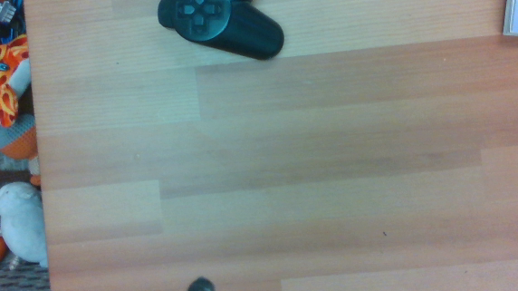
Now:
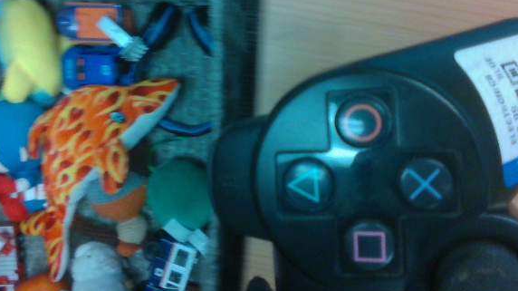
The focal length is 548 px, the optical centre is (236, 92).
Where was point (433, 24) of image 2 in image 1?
out of view
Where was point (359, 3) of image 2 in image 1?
out of view
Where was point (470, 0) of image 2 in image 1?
out of view
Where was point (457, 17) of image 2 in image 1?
out of view
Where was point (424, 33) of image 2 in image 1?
out of view
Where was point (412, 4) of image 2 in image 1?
out of view
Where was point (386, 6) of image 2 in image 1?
out of view
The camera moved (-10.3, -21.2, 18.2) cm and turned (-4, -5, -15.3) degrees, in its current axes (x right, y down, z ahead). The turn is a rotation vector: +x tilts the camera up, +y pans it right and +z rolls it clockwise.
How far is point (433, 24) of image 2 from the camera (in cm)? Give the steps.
In image 1: out of view, so can't triangulate
Depth ≈ 25.2 cm
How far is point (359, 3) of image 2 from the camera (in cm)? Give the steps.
In image 1: out of view, so can't triangulate
Depth ≈ 25.5 cm
